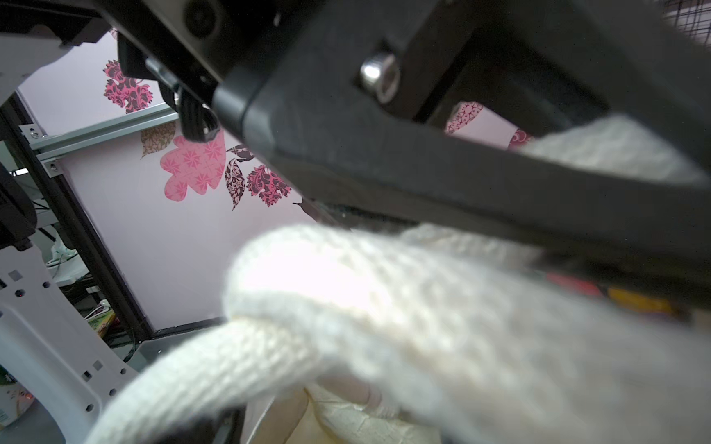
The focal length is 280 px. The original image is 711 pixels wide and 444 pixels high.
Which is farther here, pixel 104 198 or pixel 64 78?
pixel 104 198

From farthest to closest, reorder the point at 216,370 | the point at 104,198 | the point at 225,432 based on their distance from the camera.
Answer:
the point at 104,198 → the point at 225,432 → the point at 216,370

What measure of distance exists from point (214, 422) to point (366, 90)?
0.248ft

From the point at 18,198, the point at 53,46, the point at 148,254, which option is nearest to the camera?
the point at 53,46

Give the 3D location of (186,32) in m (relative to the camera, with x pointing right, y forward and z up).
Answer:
(-0.028, 0.041, 0.029)

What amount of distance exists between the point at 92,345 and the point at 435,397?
0.359m

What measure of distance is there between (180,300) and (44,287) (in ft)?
1.367

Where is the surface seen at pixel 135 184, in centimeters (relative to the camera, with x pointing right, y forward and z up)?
(-43.5, 51.3, 7.0)

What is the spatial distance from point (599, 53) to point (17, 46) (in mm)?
222

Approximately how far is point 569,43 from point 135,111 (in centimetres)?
58.8

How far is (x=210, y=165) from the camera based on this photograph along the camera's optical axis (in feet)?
1.674

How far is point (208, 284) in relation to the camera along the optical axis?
61.2 cm

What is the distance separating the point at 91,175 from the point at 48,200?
0.271 feet

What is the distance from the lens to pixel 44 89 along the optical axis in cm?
43.1

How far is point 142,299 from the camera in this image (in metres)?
0.616

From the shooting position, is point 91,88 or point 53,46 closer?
point 53,46

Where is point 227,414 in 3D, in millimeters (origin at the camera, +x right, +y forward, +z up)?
(-31, 68, -43)

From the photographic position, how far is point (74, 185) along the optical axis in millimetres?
505

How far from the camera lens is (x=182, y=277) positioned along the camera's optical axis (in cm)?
59.9

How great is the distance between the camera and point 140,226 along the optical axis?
0.546 m

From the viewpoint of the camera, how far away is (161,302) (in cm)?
62.2

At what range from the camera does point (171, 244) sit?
1.860 feet

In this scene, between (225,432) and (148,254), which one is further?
(148,254)
